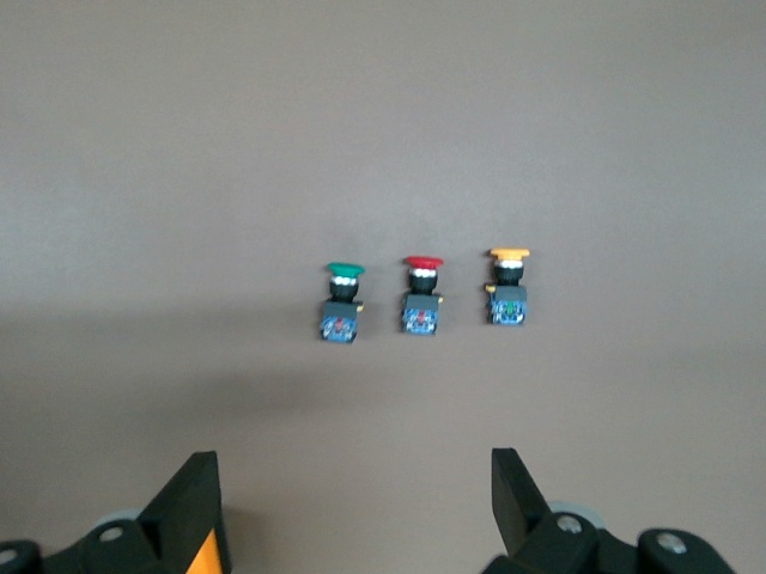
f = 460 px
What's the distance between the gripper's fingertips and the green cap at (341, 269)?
11.9 inches.
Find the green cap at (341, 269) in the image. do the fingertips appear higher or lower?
Lower.
